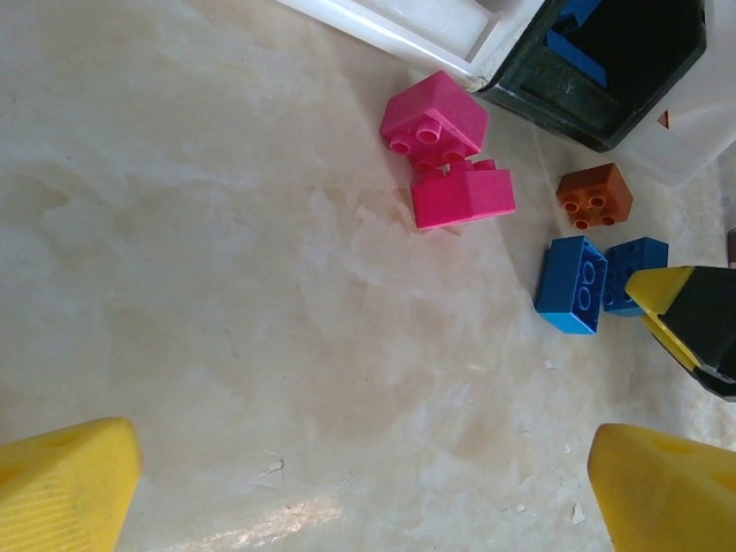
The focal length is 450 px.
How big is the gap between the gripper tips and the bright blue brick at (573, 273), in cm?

19.8

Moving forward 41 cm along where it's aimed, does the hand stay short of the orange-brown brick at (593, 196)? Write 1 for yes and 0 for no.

0

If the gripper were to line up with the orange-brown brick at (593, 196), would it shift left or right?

right

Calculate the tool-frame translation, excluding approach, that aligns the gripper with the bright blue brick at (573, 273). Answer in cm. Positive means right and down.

(11.6, 3.4)

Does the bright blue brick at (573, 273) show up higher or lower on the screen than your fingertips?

higher

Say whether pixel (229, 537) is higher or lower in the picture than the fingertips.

lower

